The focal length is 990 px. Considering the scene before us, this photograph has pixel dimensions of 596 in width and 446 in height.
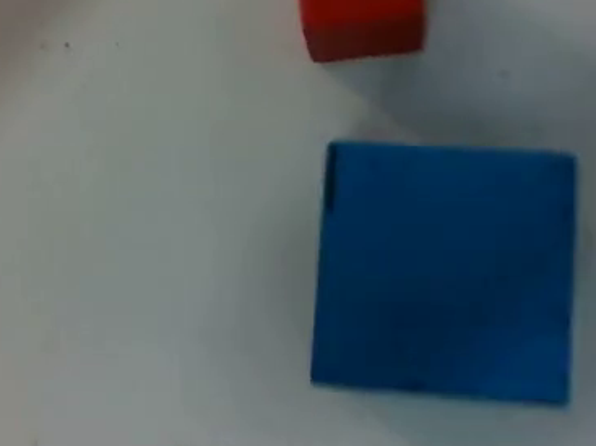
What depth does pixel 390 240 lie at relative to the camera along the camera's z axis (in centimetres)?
19.5

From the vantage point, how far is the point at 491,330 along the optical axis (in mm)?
191

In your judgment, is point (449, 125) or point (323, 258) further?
point (449, 125)

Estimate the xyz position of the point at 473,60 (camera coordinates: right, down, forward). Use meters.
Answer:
(0.044, -0.041, 0.252)

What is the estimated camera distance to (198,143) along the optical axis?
9.96 inches

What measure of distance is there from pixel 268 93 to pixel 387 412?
0.086 m

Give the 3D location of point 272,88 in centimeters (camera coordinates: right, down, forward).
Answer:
(-0.7, -3.5, 25.4)

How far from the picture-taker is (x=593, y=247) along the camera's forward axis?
0.797ft

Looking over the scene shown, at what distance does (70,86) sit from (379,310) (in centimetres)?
11.2

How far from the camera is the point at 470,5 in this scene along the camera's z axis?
25.4 centimetres

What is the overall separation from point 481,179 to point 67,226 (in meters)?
0.110

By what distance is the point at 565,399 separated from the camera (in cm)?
18.9

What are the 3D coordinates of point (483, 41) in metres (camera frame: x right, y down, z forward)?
(0.046, -0.046, 0.253)

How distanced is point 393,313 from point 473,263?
0.018 meters

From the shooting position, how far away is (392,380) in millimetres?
191

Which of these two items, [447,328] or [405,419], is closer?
[447,328]

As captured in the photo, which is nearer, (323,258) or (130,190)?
(323,258)

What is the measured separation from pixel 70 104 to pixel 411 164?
101mm

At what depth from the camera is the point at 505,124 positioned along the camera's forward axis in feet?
0.817

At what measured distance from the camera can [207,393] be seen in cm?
24.3
